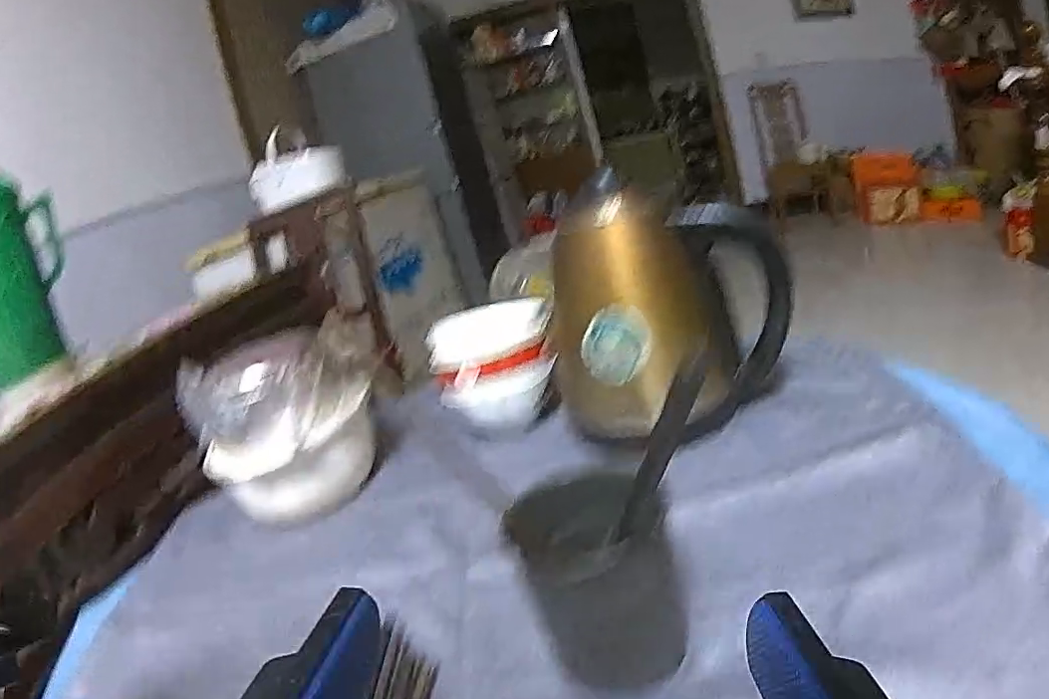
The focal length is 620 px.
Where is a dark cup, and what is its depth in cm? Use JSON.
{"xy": [609, 602], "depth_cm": 26.6}
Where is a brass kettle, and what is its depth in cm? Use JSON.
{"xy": [637, 293], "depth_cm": 45.9}
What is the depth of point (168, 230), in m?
1.720
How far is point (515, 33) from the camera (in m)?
3.869
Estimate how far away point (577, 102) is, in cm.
407.6
